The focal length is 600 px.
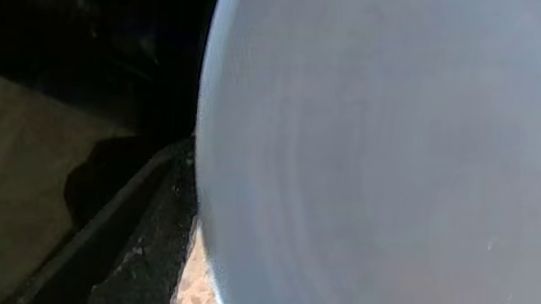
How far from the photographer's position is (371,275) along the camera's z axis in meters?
0.132

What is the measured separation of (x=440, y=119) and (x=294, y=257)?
0.152 ft

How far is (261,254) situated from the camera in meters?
0.117

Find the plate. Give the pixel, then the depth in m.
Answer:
(484, 126), 0.137 m

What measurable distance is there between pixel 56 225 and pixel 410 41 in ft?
0.268

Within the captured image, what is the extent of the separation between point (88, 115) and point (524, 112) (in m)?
0.097

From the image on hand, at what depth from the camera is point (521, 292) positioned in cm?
14.5

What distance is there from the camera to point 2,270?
12.6cm

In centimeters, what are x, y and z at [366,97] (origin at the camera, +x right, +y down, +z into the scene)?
(2.1, -1.2, 12.7)

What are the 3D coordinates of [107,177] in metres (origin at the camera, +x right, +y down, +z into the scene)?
(-0.032, 0.005, 0.127)

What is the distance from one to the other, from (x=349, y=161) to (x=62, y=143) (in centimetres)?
5.6

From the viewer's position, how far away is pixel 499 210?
141mm

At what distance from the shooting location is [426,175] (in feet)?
0.442

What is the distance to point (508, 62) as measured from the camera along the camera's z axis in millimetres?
135

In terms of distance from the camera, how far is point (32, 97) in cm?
12.1
